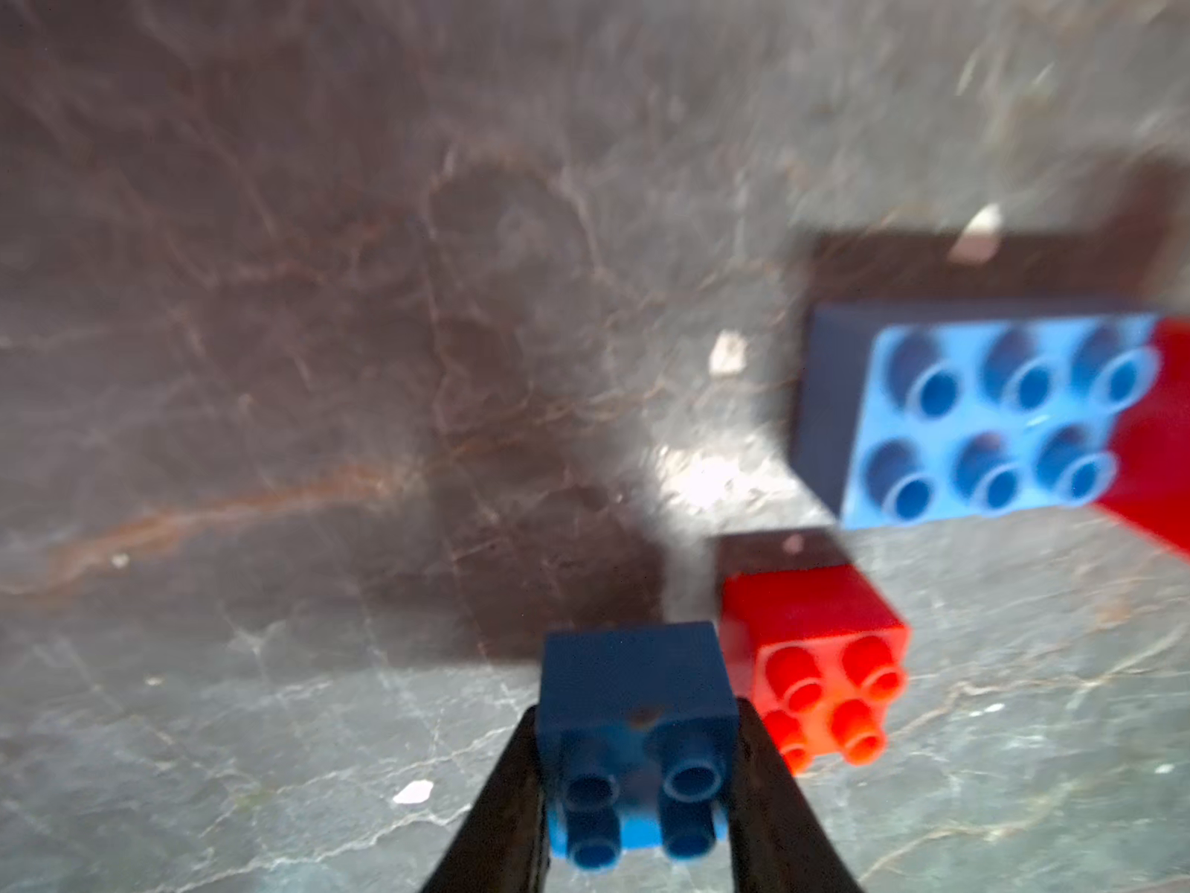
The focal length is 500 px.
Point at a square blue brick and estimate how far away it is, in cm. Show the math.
Location: (635, 693)
Endpoints: (540, 754), (735, 739)
Size in pixels = sqrt((735 - 540)**2 + (754 - 739)**2) = 196 px
True size ~ 3.1 cm
Depth = focal length * true size / size in pixels = 500 * 3.1 / 196 = 7.9 cm
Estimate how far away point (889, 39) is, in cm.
7.4
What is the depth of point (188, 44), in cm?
6.0
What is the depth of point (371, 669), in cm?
10.0
